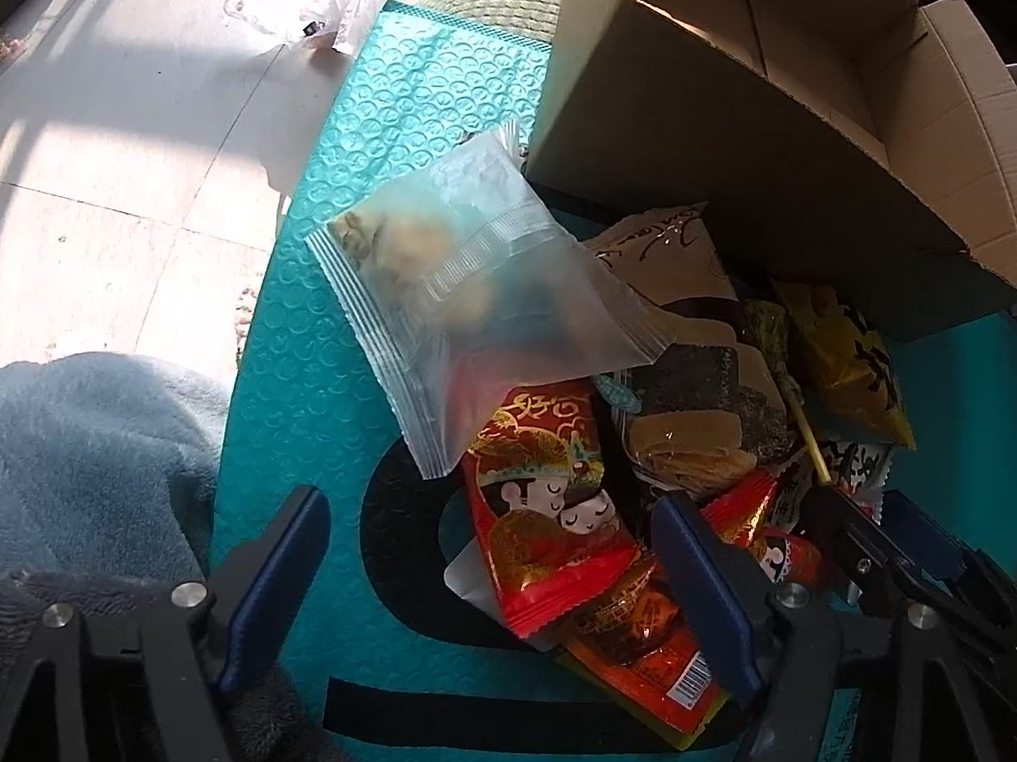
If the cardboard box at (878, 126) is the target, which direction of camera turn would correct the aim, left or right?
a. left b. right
b. right
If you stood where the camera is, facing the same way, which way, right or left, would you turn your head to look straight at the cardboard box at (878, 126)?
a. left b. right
b. right
